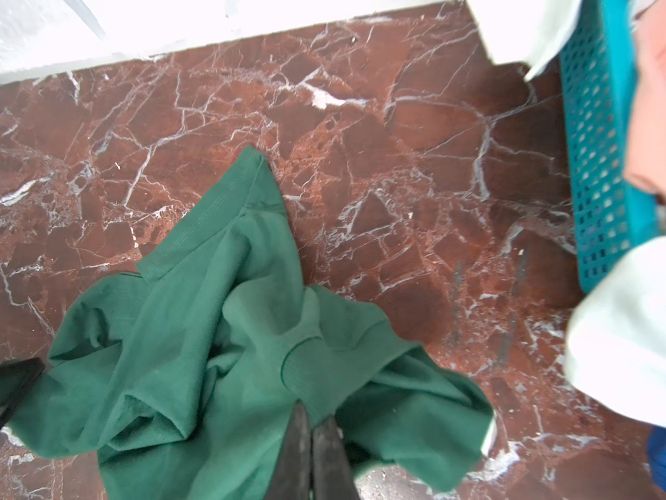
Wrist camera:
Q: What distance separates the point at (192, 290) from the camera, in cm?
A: 28.0
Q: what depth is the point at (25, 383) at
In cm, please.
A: 26.2
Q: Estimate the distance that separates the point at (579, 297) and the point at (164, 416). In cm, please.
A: 36.8
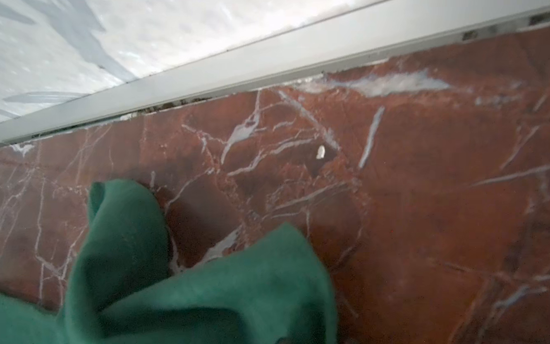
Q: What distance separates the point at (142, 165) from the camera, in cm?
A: 17.7
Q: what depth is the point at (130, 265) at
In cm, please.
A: 13.9
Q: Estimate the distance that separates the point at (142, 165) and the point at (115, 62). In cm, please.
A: 7.7
